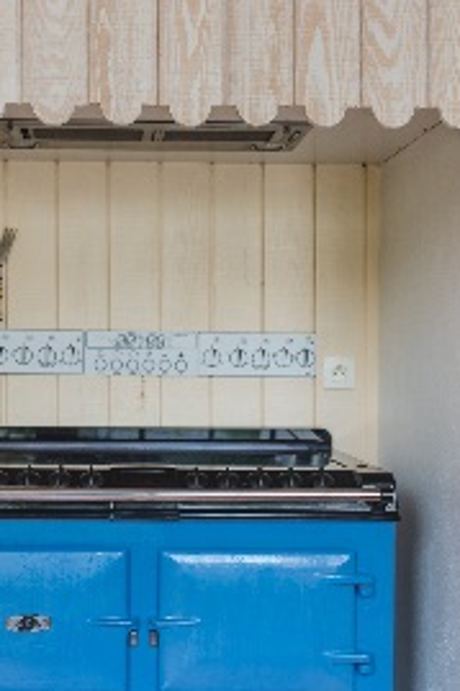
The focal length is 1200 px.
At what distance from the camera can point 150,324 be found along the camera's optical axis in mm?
3356

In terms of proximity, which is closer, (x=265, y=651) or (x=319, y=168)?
(x=265, y=651)

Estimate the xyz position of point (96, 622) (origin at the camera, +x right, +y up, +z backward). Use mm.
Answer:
(-293, -608, -2631)

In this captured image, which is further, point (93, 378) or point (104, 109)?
point (93, 378)

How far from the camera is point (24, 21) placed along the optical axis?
252 cm

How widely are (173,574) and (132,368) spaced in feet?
2.71

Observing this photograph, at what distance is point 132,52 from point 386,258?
1.08m

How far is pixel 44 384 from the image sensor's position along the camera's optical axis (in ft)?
10.9

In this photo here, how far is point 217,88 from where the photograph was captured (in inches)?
101

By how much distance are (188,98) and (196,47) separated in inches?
4.3

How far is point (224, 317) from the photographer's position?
338 cm

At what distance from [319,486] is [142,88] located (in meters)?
0.95

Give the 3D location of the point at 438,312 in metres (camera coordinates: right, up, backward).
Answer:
(0.49, 0.08, -2.87)

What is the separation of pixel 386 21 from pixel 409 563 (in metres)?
1.36

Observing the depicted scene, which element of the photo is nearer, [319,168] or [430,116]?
[430,116]

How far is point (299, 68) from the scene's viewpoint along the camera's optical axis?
8.48 ft

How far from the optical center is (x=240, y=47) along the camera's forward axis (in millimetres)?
2576

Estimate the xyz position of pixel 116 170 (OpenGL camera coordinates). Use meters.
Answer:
(-0.32, 0.49, -3.36)

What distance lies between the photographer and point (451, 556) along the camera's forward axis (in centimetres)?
277

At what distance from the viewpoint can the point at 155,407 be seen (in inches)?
132

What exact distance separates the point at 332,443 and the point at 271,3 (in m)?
1.30
